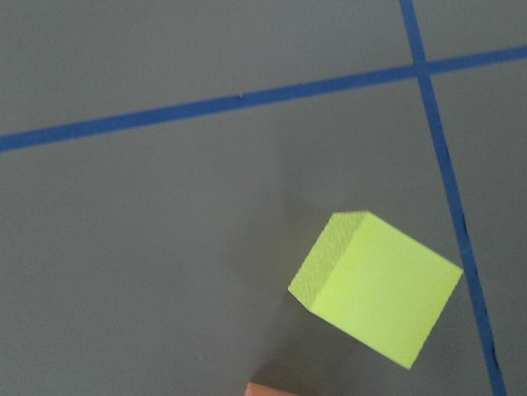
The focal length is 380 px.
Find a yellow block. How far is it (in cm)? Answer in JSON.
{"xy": [366, 278], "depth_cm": 20.3}
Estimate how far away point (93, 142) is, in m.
0.255
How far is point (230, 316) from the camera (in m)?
0.262
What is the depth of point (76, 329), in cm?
24.8
